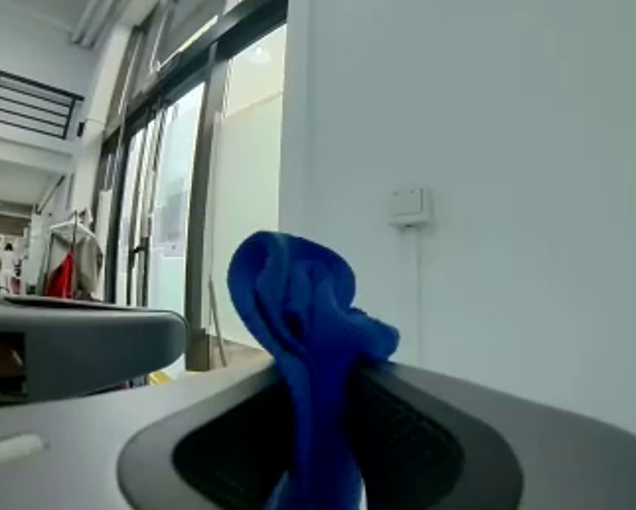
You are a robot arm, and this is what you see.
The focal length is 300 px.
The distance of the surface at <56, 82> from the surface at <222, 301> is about 4.35 m.
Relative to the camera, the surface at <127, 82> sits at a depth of 2.75 m.
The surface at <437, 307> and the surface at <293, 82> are 0.70 m apart.
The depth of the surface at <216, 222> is 1.51 m.
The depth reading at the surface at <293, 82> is 0.77 m.
